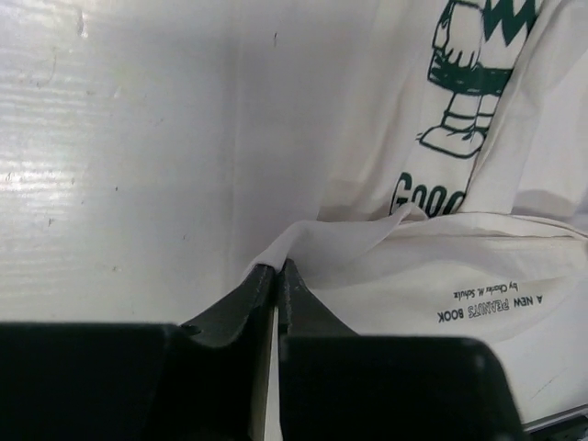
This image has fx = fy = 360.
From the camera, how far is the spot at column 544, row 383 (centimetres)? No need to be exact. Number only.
39
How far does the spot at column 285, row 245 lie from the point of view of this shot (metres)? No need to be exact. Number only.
0.16
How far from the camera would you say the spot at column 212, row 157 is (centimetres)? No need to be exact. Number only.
16
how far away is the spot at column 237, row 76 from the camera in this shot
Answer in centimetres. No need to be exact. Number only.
15
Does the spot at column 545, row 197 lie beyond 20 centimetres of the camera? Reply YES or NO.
YES
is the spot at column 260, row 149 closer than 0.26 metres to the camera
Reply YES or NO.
YES
